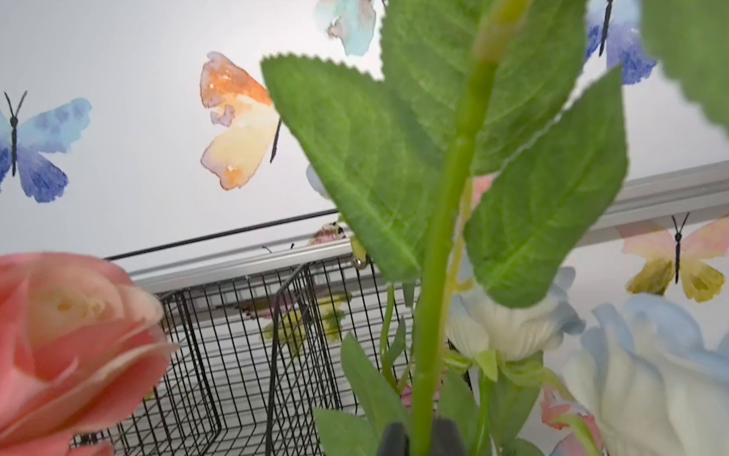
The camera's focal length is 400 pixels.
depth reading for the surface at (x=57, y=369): 12.0 cm
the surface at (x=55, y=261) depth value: 14.5 cm
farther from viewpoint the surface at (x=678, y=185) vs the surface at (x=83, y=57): the surface at (x=83, y=57)
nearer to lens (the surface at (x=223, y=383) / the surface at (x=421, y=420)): the surface at (x=421, y=420)
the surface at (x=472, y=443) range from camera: 18.9 cm
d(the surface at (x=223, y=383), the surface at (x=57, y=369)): 30.9 cm
